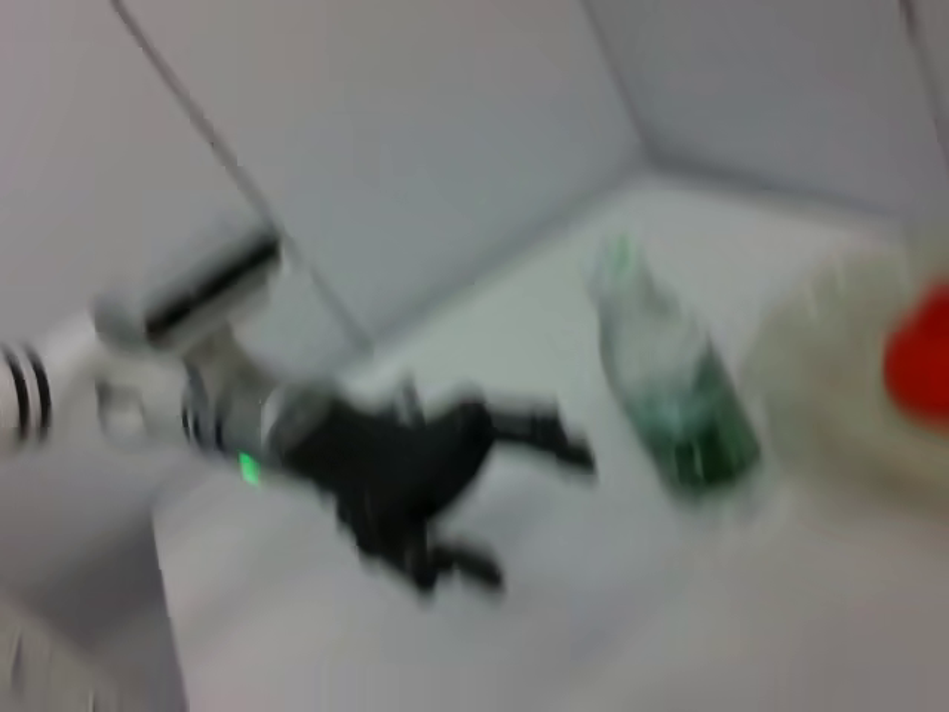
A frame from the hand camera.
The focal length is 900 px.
Question: How about the bottle, does it exceed 4.4 inches across? Answer yes or no.
Answer: No.

Question: Find the depth of the bottle. [inches] Answer in a sentence.
Answer: Its depth is about 17.3 inches.

